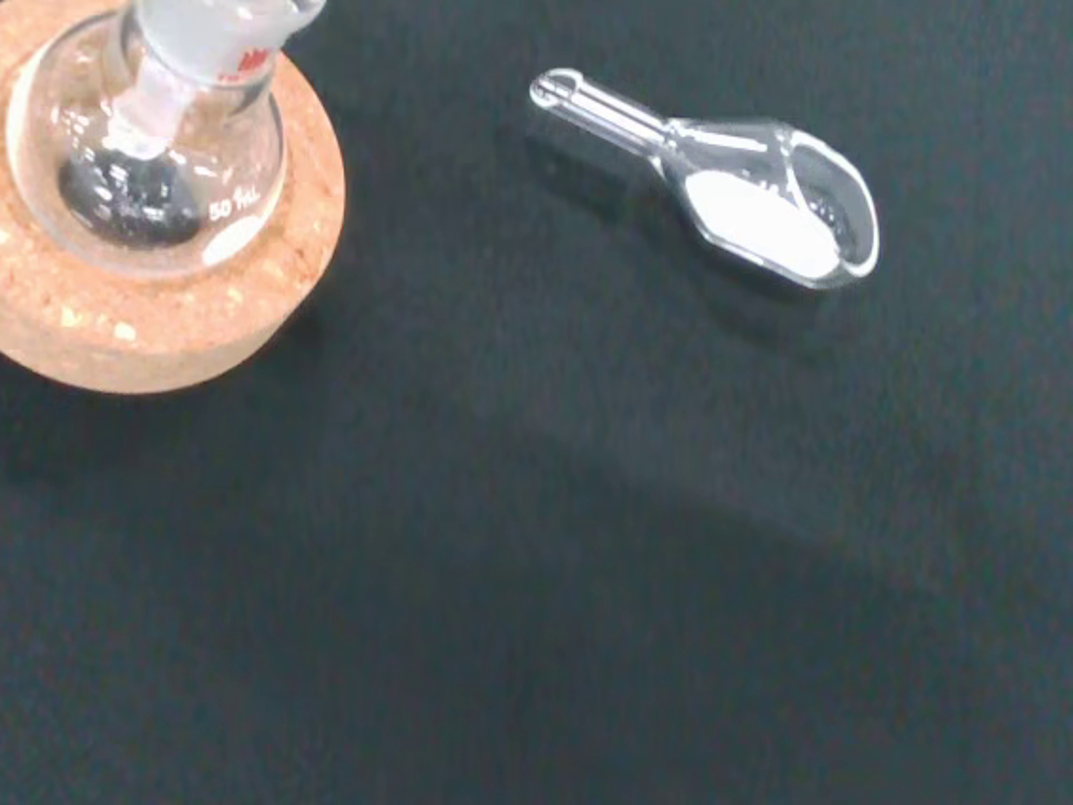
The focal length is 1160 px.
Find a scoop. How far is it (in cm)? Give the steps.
Position in the image: (771, 196)
Endpoints: (532, 84), (879, 244)
Apparent size = sqrt((879 - 532)**2 + (244 - 84)**2) = 382 px
True size ~ 10.7 cm
Depth = focal length * true size / apparent size = 1160 * 10.7 / 382 = 32.5 cm
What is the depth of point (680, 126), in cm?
30.1
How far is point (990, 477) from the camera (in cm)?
33.5
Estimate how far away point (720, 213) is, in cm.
31.0
